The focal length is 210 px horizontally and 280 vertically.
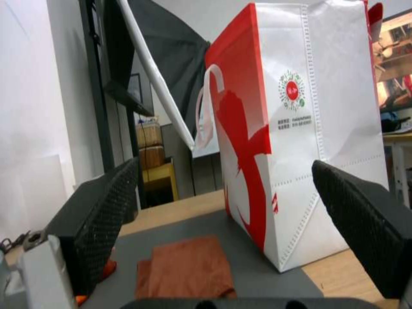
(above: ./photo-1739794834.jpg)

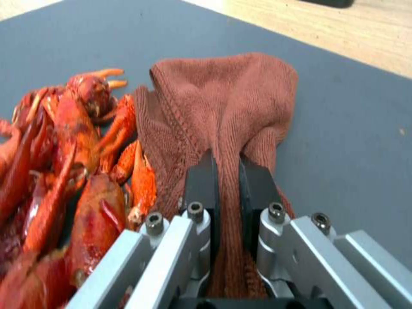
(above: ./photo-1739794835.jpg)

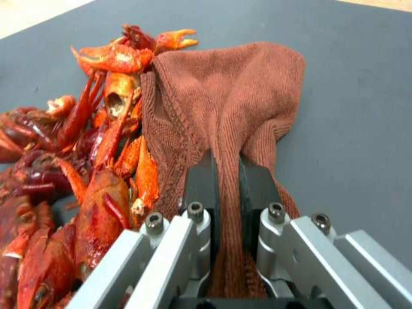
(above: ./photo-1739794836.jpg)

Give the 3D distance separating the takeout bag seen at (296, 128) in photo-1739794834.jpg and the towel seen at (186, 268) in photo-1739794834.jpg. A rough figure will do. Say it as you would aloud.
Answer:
Twenty-three centimetres
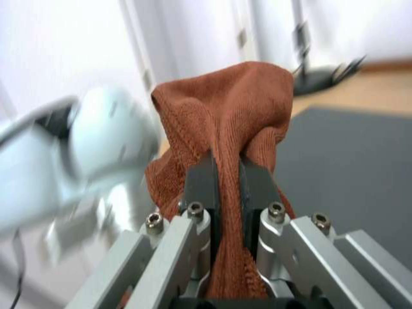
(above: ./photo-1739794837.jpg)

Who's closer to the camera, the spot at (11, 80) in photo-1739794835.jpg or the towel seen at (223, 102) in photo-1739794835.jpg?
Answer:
The towel seen at (223, 102) in photo-1739794835.jpg
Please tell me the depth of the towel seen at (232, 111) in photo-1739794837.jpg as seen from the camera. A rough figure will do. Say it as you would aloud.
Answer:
Fourteen centimetres
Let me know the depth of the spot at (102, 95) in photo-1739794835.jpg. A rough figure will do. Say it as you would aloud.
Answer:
Seventeen centimetres
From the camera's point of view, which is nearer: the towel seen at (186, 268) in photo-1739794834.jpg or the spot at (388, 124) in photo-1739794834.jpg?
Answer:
The towel seen at (186, 268) in photo-1739794834.jpg
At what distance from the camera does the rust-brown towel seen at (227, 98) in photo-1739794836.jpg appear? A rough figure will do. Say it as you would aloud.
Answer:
Fifteen centimetres
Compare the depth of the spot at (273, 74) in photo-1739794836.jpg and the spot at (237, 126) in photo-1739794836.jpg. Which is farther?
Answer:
The spot at (273, 74) in photo-1739794836.jpg
